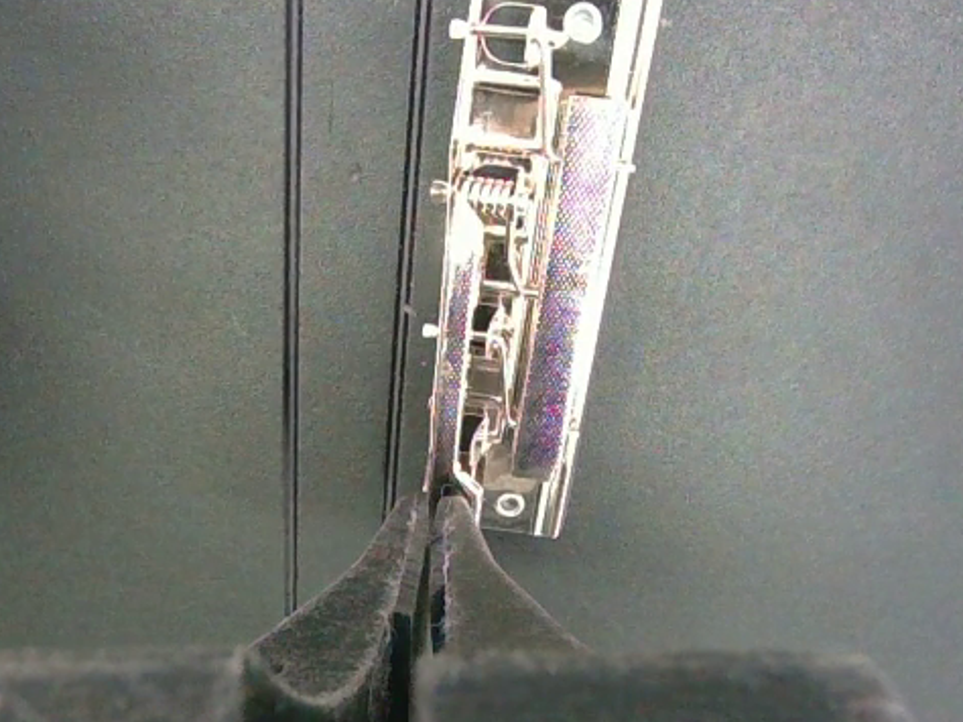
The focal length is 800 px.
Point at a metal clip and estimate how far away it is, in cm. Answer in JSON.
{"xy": [529, 255], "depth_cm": 13.2}
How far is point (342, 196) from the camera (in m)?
0.133
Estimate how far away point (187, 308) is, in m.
0.143
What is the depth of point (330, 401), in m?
0.151
